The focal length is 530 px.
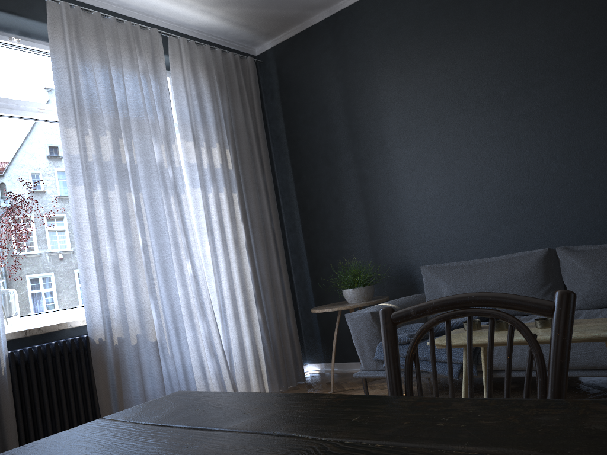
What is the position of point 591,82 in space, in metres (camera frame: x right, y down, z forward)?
(1.75, -0.94, 3.20)

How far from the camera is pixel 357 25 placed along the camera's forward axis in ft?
13.8

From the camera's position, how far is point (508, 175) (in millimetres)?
3530

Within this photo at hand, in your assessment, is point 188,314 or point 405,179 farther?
point 405,179

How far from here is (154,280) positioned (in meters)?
3.36

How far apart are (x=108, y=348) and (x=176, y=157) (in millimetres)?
1369

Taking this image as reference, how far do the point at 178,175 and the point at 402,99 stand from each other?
176cm

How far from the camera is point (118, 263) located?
3.20 metres

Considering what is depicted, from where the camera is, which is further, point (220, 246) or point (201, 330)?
point (220, 246)

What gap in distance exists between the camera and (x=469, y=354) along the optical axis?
0.84 meters

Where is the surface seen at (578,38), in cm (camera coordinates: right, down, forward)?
(169, -122, 323)

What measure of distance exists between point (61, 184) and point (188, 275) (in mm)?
1017

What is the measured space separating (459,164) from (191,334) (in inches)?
86.9

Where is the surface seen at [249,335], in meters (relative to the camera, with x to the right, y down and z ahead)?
(-0.41, 0.76, 3.99)

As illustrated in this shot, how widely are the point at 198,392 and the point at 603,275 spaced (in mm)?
2656

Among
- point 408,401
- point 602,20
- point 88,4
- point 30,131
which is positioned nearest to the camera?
point 408,401

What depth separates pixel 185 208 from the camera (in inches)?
144

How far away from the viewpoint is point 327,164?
4.45 metres

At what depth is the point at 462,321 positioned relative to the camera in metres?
2.97

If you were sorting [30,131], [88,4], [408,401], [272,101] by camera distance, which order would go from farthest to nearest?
[272,101], [88,4], [30,131], [408,401]

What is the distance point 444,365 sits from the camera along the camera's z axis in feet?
9.20

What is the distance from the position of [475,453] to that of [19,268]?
9.80ft

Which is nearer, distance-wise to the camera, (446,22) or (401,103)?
(446,22)
